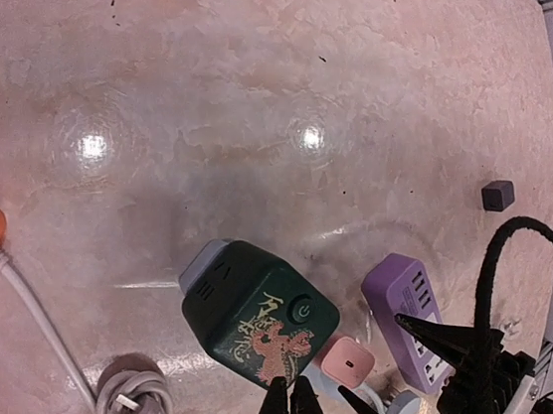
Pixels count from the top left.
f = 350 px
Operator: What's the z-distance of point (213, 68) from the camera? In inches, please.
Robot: About 8.7 inches.
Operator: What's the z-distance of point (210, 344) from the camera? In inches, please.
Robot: About 5.7 inches.
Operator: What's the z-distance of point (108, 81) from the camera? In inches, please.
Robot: About 7.6 inches.
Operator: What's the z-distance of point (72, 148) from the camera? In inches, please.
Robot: About 7.3 inches.
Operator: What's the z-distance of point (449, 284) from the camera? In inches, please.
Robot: About 13.5 inches.
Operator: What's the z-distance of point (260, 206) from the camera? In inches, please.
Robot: About 9.6 inches.
